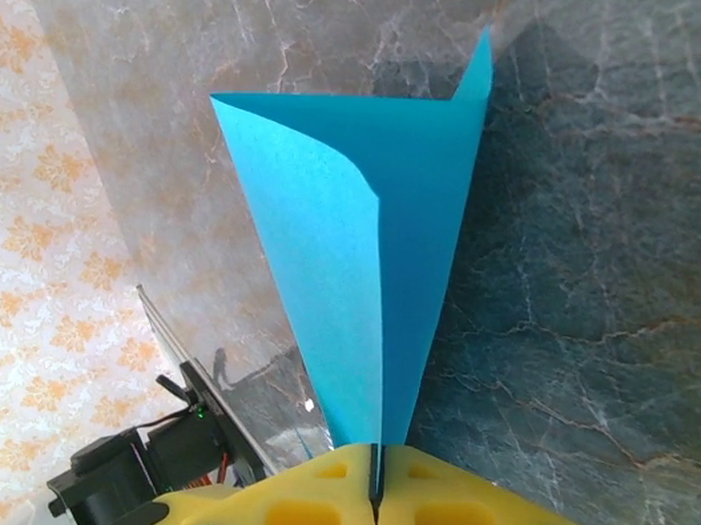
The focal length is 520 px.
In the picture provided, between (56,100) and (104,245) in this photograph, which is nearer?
(56,100)

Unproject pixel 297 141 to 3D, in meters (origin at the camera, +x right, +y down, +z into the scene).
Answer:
(-0.009, -0.021, 0.093)

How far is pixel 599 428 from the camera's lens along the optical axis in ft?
0.307

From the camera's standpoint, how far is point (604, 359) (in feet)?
0.284

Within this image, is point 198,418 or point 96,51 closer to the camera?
point 96,51

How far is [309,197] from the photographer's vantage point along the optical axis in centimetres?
9.7

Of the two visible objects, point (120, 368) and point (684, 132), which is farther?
point (120, 368)

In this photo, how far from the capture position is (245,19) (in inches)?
6.13

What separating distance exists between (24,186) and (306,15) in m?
0.645

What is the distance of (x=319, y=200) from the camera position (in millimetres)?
94

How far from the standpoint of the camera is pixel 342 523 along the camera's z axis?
0.216 ft

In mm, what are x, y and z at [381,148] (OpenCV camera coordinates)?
(5, -18, 84)

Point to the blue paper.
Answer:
[349,253]

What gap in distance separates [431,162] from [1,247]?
28.23 inches

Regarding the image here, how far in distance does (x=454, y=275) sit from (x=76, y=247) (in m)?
0.693

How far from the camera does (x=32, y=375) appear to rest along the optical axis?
28.00 inches

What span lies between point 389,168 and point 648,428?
6.2cm

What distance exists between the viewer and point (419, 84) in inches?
4.02
